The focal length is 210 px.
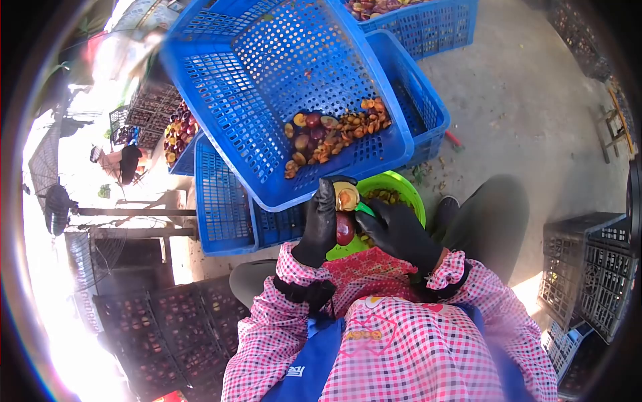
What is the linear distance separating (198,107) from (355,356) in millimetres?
528

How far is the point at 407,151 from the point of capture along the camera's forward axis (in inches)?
13.28

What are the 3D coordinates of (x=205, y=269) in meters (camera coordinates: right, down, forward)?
(-0.855, 0.430, 1.165)

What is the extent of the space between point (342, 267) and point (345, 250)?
0.284 feet

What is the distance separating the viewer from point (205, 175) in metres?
0.81

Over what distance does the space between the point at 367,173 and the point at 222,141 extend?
0.33 m

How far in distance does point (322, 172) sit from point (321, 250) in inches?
8.70

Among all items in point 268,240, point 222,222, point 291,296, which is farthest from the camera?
point 222,222

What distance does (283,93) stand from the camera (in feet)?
1.90

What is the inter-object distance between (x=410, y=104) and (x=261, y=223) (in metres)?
0.68

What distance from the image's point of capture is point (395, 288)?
1.166 ft

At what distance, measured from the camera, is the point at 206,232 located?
0.76m

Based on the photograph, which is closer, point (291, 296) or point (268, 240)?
point (291, 296)

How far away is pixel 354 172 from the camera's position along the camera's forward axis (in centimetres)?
40.3

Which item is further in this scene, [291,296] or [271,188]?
[271,188]

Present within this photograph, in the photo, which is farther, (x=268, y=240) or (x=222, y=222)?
(x=222, y=222)

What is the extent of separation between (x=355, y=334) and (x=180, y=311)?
0.92 meters

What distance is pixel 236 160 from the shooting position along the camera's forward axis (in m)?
0.43

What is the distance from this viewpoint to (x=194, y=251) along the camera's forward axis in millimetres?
1214

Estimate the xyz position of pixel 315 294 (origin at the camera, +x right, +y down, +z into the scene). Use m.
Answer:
(-0.027, 0.161, 0.354)

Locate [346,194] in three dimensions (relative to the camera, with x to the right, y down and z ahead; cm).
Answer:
(2.6, -2.0, 32.5)

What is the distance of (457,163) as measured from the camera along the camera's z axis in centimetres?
61.3

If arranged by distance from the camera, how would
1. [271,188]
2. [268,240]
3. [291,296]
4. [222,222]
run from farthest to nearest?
[222,222]
[268,240]
[271,188]
[291,296]
